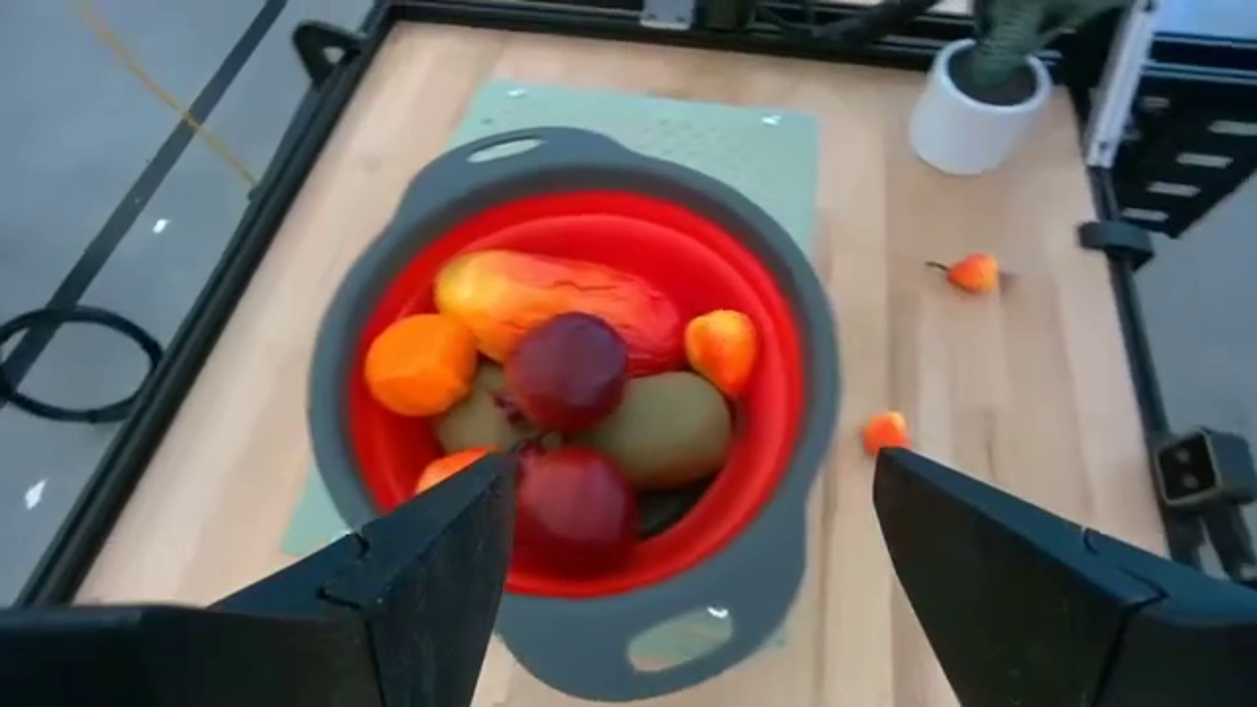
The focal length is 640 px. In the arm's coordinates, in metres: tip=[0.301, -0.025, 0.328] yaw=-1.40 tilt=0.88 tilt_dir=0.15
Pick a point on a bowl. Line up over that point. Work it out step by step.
Bowl: pixel (686, 570)
Going straight down, the gripper lands at: (658, 589)
Error right in the picture: about 0.009 m
Error up in the picture: about 0.006 m
Picture right, in the arm's axes = (cos(yaw), sin(yaw)) = (cos(-1.40), sin(-1.40)) = (0.170, -0.985)
Picture up, in the arm's axes = (-sin(yaw), cos(yaw)) = (0.985, 0.170)
Move = error right * picture right + error up * picture up = 0.009 * (0.170, -0.985) + 0.006 * (0.985, 0.170) = (0.007, -0.008) m
New position = tip + move = (0.301, -0.025) + (0.007, -0.008) = (0.308, -0.033) m
Distance to move = sqrt(0.007^2 + (-0.008)^2) = 0.011 m
Lined up before the move (within 0.02 m)? 0.011 < 0.02, so yes
